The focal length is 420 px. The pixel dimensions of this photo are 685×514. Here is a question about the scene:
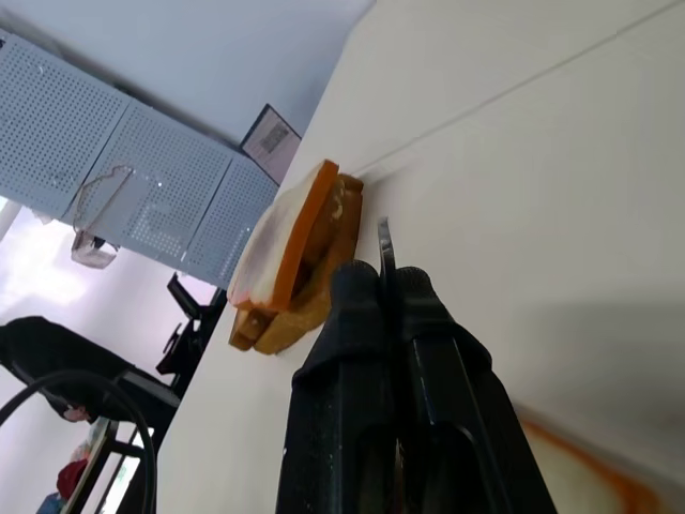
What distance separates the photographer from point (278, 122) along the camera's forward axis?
96.8 cm

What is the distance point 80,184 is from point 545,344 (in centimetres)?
160.9

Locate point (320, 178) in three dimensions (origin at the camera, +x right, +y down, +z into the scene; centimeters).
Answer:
(-1.2, -5.3, 28.2)

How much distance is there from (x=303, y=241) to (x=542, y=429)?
0.619 feet

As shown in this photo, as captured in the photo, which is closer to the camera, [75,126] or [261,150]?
[261,150]

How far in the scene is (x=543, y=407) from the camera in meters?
0.117

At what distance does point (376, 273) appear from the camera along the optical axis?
9.4cm

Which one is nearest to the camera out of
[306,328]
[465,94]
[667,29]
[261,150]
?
[667,29]

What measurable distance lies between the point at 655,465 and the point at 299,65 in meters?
0.987

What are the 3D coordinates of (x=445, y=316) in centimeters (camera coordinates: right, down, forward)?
(1.9, 1.0, 7.4)

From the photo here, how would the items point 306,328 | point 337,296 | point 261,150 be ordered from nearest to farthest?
point 337,296, point 306,328, point 261,150

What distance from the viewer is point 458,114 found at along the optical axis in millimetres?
246

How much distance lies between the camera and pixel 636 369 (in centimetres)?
10.1

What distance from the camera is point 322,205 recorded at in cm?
28.2

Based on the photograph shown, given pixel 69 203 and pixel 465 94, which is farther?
pixel 69 203

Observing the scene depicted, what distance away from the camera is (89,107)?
4.625ft

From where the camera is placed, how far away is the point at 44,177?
137.5cm

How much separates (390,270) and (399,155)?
0.223m

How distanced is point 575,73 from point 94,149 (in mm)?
1581

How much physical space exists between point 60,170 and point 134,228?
0.972ft

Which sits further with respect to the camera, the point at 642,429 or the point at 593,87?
the point at 593,87

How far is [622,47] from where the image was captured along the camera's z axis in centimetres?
15.3

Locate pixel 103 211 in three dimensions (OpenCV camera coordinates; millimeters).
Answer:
(-808, -157, 1431)
